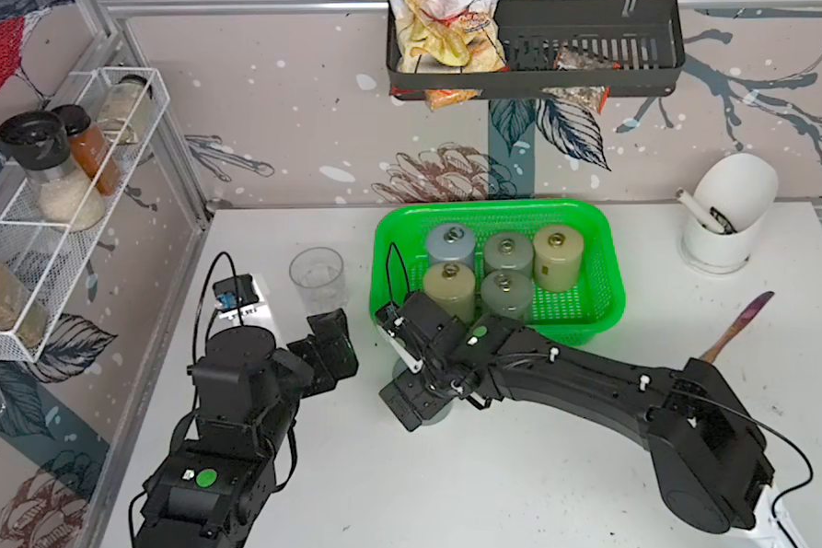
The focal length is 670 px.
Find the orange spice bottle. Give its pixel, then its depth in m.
(87, 145), 0.763 m
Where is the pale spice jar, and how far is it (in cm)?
(121, 101), 87.5 cm
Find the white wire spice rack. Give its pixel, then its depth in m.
(2, 296), 0.623 m
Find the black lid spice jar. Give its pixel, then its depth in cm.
(39, 142), 68.9 cm
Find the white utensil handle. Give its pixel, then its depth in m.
(706, 218), 1.061 m
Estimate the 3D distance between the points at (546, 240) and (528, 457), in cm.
32.8
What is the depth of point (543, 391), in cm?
63.2
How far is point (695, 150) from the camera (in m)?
1.219
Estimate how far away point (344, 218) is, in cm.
125.7
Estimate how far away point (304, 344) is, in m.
0.664
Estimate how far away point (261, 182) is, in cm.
123.2
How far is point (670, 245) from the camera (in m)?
1.173
